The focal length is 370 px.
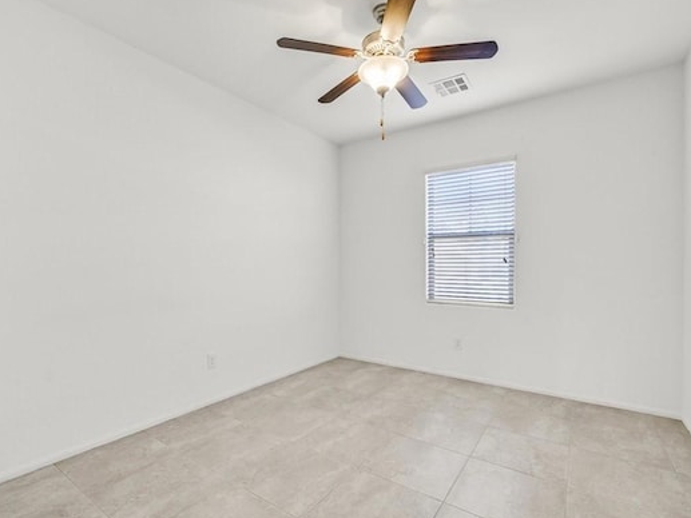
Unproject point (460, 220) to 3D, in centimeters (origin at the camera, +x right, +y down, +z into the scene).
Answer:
(121, -40, 390)

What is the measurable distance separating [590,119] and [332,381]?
335cm

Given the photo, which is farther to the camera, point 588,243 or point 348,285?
point 348,285

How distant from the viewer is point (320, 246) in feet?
14.5

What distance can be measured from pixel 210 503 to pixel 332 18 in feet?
9.36

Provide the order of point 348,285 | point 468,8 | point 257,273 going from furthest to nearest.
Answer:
point 348,285
point 257,273
point 468,8

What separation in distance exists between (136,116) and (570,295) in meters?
3.80

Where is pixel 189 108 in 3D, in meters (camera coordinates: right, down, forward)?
(-1.28, -1.23, 3.00)

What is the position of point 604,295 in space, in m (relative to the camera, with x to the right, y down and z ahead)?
(2.18, 0.31, 3.12)

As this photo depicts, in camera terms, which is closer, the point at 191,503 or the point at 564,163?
the point at 191,503

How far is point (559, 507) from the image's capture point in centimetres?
182

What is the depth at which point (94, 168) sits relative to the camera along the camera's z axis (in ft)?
7.95

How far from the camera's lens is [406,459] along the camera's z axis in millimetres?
2251

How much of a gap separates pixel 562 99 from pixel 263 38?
102 inches

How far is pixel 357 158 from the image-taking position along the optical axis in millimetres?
4588

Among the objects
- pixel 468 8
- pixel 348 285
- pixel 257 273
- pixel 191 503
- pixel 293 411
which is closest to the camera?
pixel 191 503

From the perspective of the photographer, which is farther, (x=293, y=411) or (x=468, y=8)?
(x=293, y=411)

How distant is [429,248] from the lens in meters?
4.10

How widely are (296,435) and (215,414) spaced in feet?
2.53

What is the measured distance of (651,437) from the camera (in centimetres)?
254

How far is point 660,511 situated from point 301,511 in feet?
5.74

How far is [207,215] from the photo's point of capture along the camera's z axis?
3151mm

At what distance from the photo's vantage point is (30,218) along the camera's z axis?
6.99 feet
